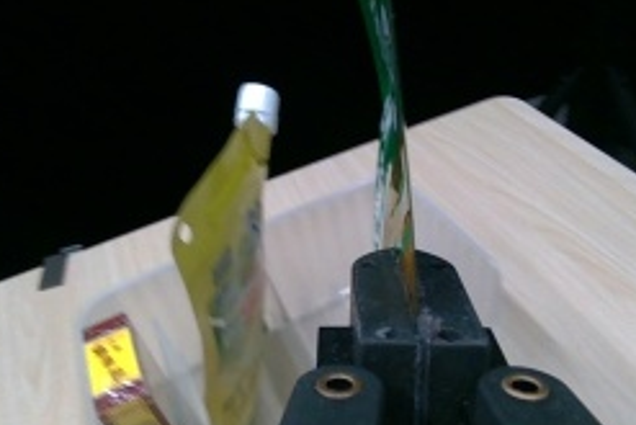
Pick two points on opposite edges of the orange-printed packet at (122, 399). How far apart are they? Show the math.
Physical size ≈ 2.4 cm
Edges: (96, 411), (148, 388)
Apparent size = sqrt((148 - 96)^2 + (411 - 388)^2) = 57 px
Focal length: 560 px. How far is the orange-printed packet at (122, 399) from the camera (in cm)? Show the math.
Distance = focal length * physical size / apparent size = 560 * 2.4 / 57 = 23.6 cm
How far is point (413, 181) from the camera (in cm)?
54.6
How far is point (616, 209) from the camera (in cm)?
47.5
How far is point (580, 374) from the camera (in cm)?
36.5
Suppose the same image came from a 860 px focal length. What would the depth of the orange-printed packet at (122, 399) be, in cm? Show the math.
Distance = focal length * physical size / apparent size = 860 * 2.4 / 57 = 36.2 cm
